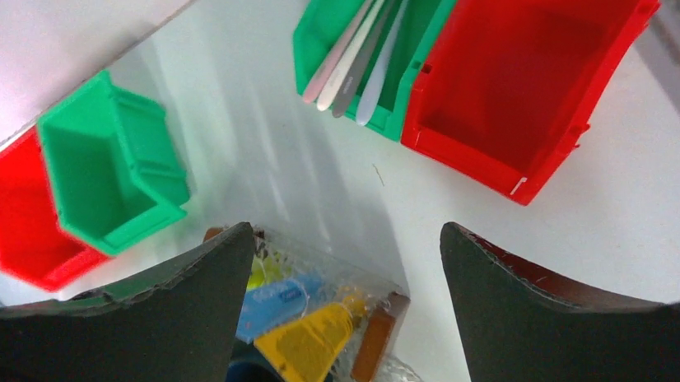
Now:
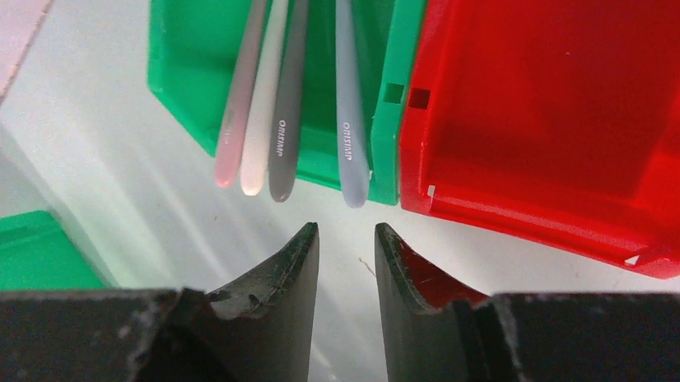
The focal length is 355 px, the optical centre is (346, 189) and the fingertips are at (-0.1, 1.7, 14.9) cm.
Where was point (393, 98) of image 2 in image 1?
[415, 67]
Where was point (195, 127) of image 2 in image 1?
[302, 66]
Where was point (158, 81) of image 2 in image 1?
[299, 35]
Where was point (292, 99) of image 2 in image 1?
[361, 65]
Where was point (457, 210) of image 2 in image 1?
[431, 147]
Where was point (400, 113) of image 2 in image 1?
[416, 73]
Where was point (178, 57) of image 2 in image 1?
[313, 26]
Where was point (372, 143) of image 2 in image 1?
[398, 89]
